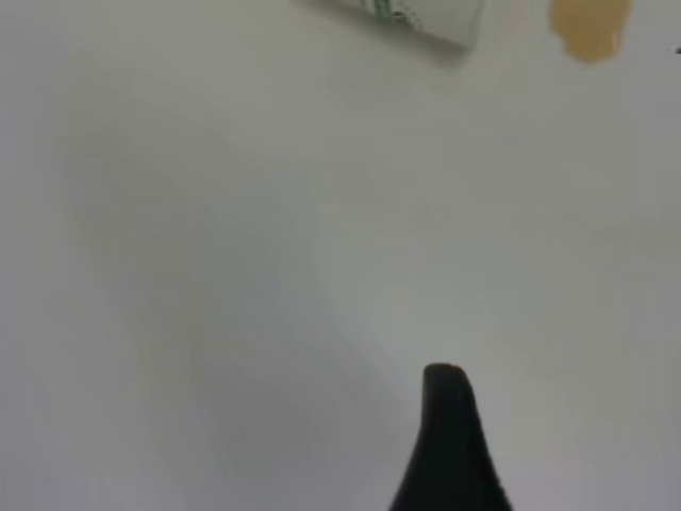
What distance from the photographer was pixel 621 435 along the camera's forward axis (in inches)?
15.83

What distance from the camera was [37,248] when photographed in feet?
1.363

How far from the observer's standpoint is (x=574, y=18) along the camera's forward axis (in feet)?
1.463

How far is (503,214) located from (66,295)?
0.282 m

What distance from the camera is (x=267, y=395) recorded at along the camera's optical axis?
0.402 meters

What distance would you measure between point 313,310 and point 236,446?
3.72 inches

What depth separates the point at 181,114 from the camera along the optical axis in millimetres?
432

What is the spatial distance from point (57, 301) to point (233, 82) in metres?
0.180

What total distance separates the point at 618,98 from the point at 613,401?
19.9cm

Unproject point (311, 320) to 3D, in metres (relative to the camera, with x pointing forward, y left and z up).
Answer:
(0.411, 0.023, -0.036)

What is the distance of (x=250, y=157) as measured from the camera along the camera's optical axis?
428 millimetres

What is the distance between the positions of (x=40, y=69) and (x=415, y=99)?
0.814 feet

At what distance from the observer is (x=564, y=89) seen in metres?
0.439

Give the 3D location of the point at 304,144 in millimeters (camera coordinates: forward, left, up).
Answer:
(431, 28, 79)

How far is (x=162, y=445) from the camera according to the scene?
0.396 meters

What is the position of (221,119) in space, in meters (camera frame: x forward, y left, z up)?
(0.432, 0.083, 0.095)

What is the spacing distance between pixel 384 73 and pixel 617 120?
157 millimetres

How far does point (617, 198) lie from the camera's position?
1.401 feet
